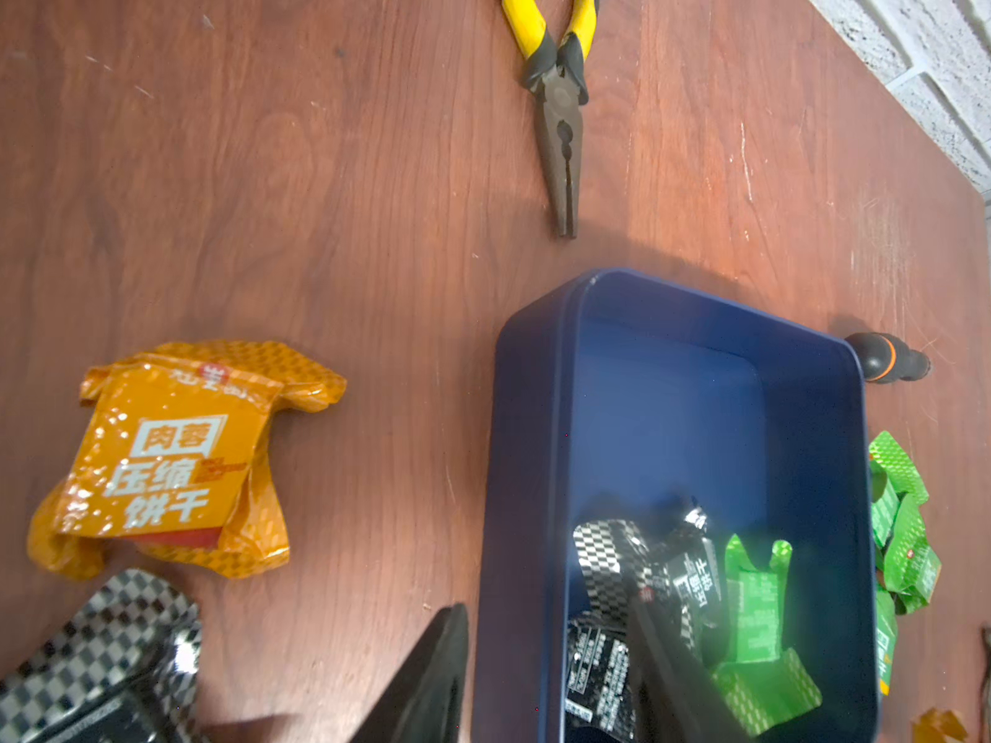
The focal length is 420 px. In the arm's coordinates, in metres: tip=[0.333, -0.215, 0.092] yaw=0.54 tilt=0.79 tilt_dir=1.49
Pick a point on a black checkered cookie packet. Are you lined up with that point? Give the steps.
Black checkered cookie packet: pixel (133, 633)
Going straight down, the gripper lands at: (450, 545)
Offset right in the image ≈ -0.087 m
Offset up in the image ≈ -0.009 m
Image right, in the arm's axes = (cos(yaw), sin(yaw)) = (cos(0.54), sin(0.54)) = (0.858, 0.514)
Image up, in the arm's axes = (-sin(yaw), cos(yaw)) = (-0.514, 0.858)
Move = offset right × image right + offset up × image up = -0.087 × (0.858, 0.514) + (-0.009) × (-0.514, 0.858) = (-0.070, -0.052) m
Goal = tip + move = (0.333, -0.215) + (-0.070, -0.052) = (0.263, -0.267) m
Distance to move = √((-0.070)² + (-0.052)²) = 0.087 m
Lined up (within 0.02 m)? 0.087 ≥ 0.02, so no
